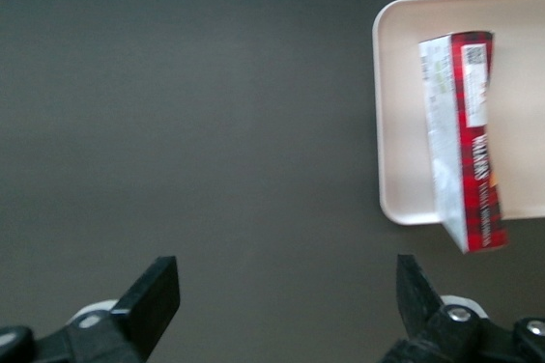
Operator: How far to the side of the end effector does the box at (474, 160) lie, in millimetres? Positive means left.
Robot: -161
Operator: What distance separates the box at (474, 160) from the camera, in millimetres?
Robot: 340
Operator: How far away from the viewer does the tray at (383, 142) sit, in millimetres?
Robot: 448
Operator: Is the tray at (383, 142) to the gripper's left or to its right?
Robot: right
